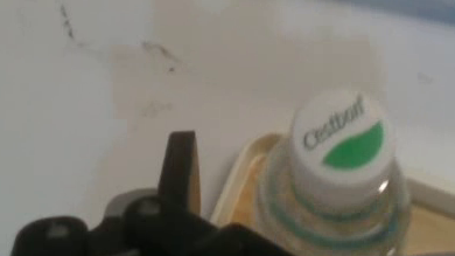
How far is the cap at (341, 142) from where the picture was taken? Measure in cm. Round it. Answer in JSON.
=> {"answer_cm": 21}
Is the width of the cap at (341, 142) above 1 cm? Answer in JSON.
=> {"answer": true}
